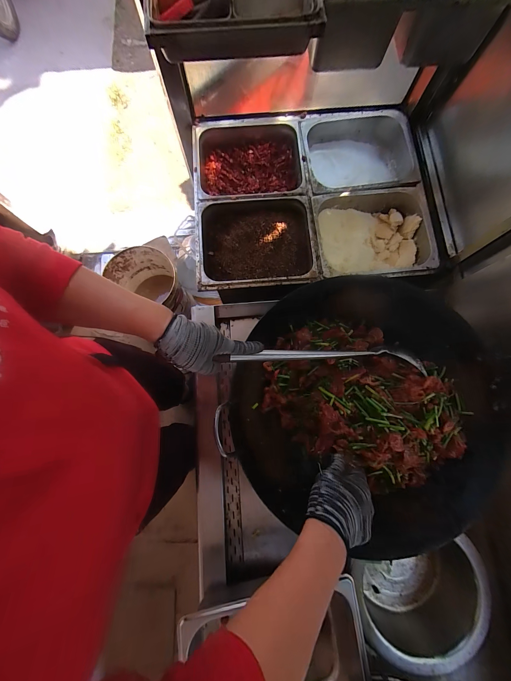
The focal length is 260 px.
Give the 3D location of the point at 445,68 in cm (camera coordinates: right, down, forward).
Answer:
(44.9, -64.5, 60.4)

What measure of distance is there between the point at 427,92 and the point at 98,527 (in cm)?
112.4

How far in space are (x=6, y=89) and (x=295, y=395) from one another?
104.96 inches

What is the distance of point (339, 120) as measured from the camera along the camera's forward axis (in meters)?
0.77

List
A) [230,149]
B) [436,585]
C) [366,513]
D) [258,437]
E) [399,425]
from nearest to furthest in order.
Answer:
[366,513]
[399,425]
[258,437]
[436,585]
[230,149]

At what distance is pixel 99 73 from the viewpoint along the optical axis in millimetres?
1687

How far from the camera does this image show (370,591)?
59.2cm

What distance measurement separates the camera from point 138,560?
1.06 meters

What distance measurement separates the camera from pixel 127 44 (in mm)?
1683

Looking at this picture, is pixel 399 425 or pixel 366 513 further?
pixel 399 425

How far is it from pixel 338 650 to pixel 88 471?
69.2 centimetres

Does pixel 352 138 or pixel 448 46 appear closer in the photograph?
pixel 448 46

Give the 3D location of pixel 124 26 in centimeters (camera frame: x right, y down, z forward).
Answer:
(-84.6, -202.4, 164.5)

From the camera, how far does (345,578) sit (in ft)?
1.53

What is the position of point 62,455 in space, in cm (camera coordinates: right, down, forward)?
(-13.8, 8.3, 18.3)

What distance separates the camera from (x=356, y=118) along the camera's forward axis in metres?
0.78

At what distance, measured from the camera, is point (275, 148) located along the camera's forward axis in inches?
30.58

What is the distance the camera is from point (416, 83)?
721 millimetres

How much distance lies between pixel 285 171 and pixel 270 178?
1.88 inches

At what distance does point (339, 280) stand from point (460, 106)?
749mm

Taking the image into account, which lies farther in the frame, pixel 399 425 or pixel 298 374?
pixel 298 374

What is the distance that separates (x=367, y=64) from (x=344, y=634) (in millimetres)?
1231

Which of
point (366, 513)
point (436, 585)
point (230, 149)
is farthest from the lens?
point (230, 149)
